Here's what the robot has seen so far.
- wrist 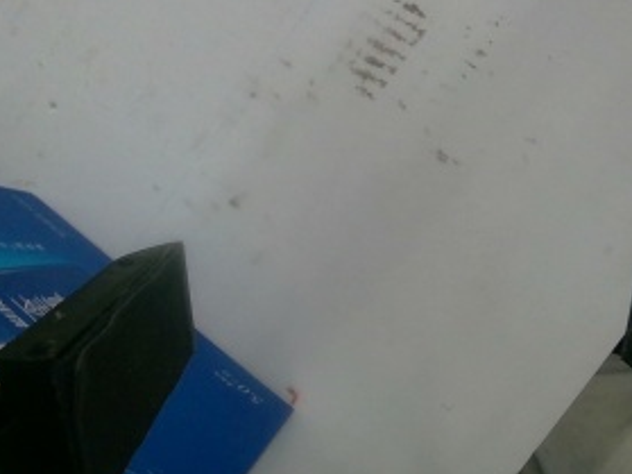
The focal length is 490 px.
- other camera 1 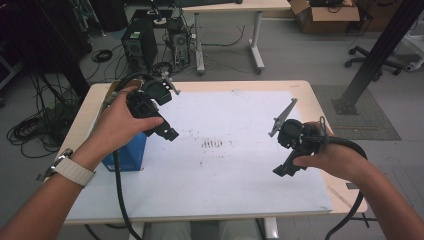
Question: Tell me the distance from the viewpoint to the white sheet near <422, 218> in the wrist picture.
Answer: 12.6 in

